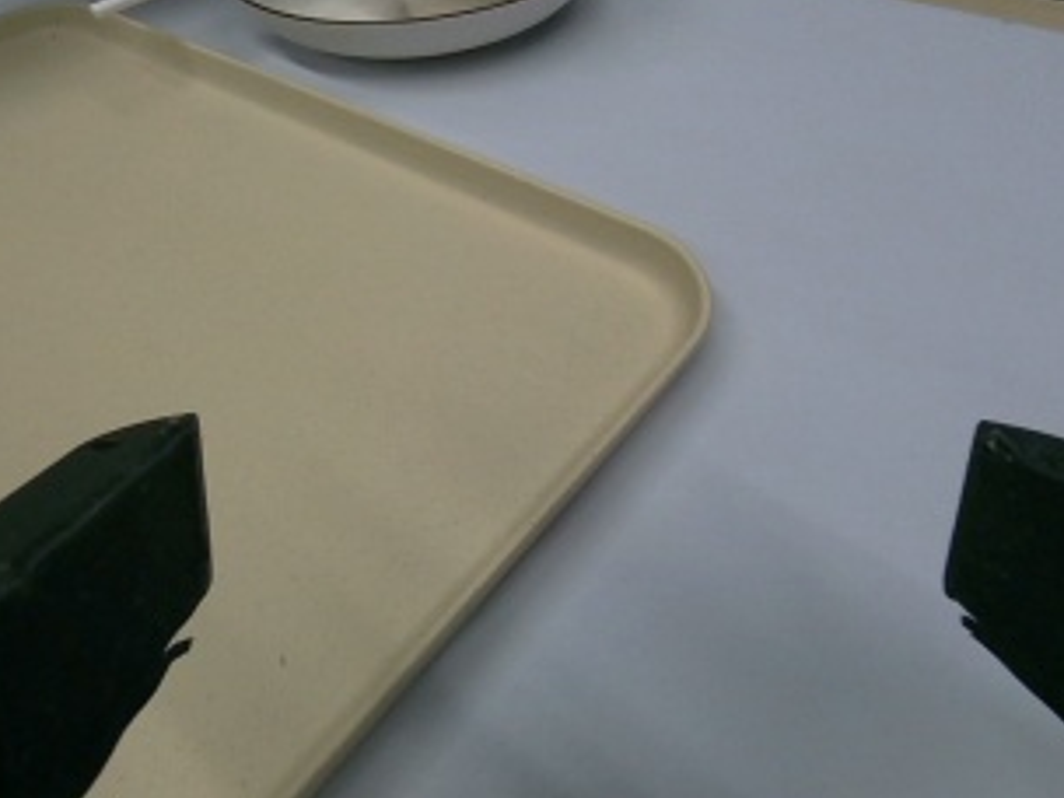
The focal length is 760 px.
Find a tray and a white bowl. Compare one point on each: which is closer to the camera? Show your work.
Tray: pixel (96, 236), depth ~ 26.2 cm
White bowl: pixel (414, 33), depth ~ 30.7 cm
Comparison: 26.2 < 30.7
Answer: tray
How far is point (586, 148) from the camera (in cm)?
28.6
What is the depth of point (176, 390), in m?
0.213
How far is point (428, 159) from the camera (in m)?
0.269
